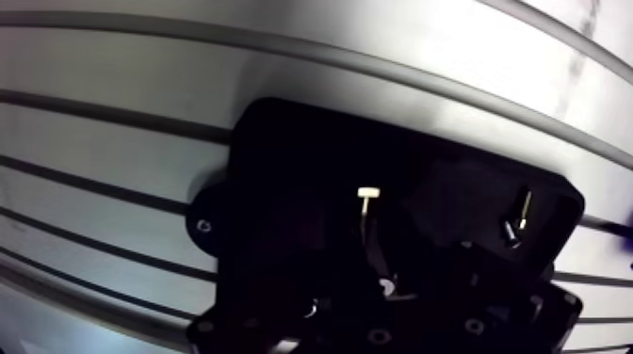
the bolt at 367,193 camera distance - 175 mm.
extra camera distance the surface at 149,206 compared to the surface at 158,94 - 35 mm.
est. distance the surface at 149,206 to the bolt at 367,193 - 126 mm.
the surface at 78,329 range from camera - 258 mm.
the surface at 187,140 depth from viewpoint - 179 mm.
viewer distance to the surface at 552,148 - 167 mm.
